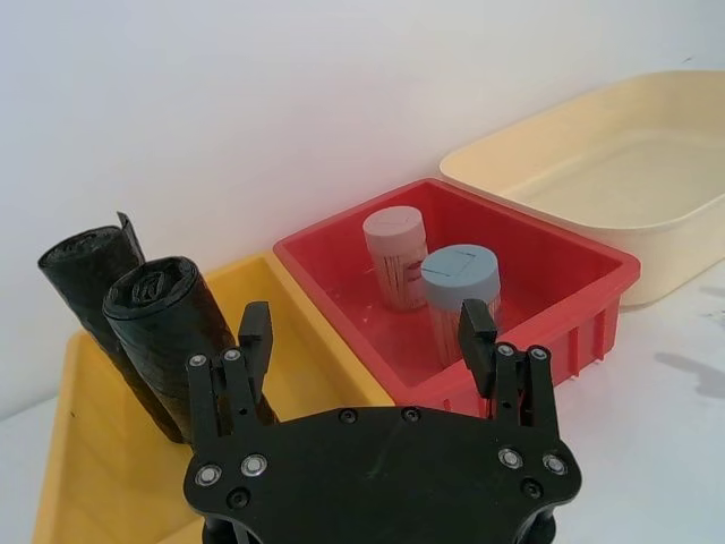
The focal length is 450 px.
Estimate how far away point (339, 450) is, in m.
0.11
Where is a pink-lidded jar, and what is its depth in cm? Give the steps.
Location: (393, 229)
Opposite edges: (389, 207), (411, 308)
Span in the image = √((411 − 389)² + (308 − 207)²) = 103 px
Actual span ≈ 9.3 cm
Distance from the camera = focal length × actual span ÷ span in the image = 450 × 9.3 ÷ 103 = 40.6 cm
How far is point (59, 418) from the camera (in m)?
0.30
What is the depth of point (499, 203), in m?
0.40
